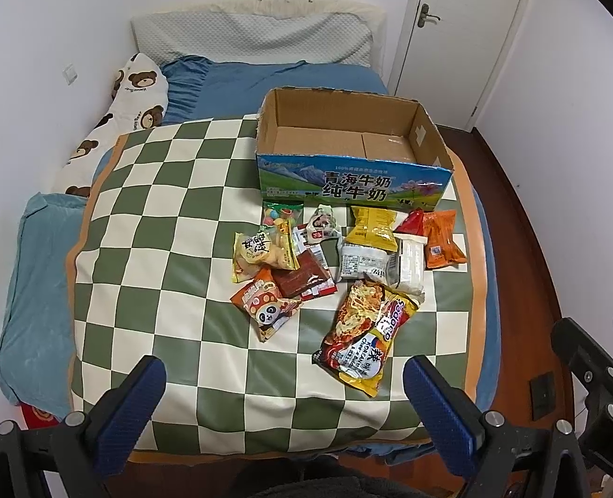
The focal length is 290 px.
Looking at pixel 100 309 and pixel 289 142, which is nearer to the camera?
pixel 100 309

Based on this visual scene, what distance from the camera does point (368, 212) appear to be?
471mm

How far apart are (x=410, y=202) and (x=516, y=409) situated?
4.760 ft

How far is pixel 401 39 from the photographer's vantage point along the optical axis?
4.816ft

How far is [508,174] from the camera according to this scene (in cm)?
180.7

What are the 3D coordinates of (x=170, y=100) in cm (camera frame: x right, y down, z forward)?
(-66.8, -77.3, 122.0)

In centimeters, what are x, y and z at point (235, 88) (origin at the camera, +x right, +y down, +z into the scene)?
(-34.9, -83.5, 130.3)

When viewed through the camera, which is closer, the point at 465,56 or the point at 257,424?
the point at 257,424

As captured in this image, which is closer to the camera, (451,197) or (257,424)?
(257,424)

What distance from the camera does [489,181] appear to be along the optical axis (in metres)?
1.865

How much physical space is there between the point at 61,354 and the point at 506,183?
2.648 m

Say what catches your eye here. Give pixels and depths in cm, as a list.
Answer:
- open cardboard box [351,186]: 43.7 cm
- snacks [347,259]: 44.1 cm
- checkered blanket [159,236]: 45.2 cm
- bed [46,283]: 50.6 cm

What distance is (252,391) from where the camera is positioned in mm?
375

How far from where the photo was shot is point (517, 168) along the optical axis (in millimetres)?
1693

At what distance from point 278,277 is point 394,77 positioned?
1944 millimetres

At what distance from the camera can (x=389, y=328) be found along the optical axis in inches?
15.62

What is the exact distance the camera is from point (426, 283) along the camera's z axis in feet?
1.468

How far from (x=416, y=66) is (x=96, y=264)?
2.141 meters
